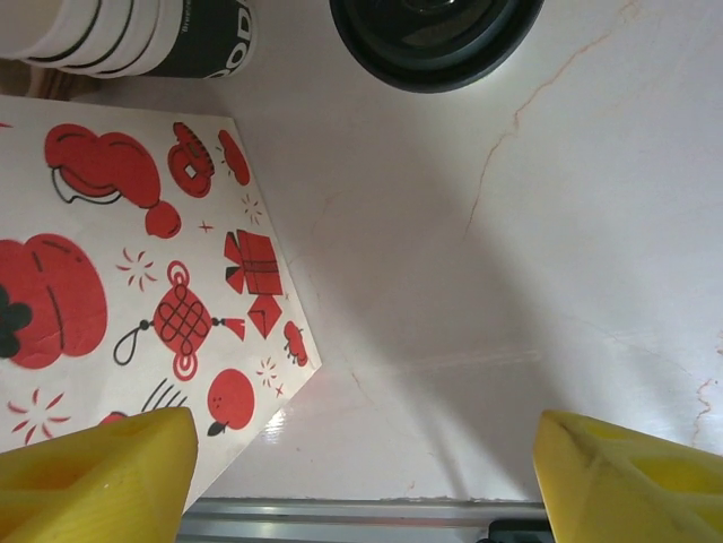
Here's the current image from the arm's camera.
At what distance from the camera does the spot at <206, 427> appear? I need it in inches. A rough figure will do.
Somewhere near 9 in.
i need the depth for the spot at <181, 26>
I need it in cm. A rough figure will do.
The camera is 23 cm from the spot at <181, 26>.
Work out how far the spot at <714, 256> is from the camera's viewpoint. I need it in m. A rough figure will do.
The spot at <714, 256> sits about 0.26 m away.
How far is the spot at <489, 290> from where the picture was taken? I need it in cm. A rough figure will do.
The depth is 31 cm.
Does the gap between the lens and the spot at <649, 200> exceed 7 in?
yes
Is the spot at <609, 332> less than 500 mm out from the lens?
yes
